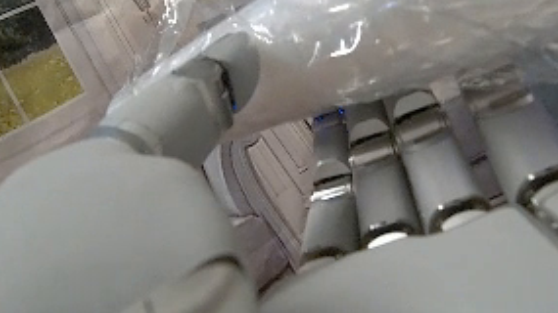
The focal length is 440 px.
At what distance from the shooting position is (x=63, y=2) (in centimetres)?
60.3

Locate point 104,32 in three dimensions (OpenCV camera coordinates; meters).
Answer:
(-0.235, -0.157, 0.606)

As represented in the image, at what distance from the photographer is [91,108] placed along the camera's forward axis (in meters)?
0.592

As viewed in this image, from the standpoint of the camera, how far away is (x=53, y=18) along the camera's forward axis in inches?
23.51

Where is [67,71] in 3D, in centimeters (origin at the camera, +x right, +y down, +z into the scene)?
(-27.5, -10.5, 59.2)

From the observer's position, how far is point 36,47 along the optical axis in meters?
0.589

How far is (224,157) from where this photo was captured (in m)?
0.599

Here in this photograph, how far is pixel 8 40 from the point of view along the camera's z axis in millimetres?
582

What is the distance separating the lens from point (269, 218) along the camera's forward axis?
0.566 meters

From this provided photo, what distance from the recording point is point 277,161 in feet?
1.960

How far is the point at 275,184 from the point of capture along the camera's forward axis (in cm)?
58.4
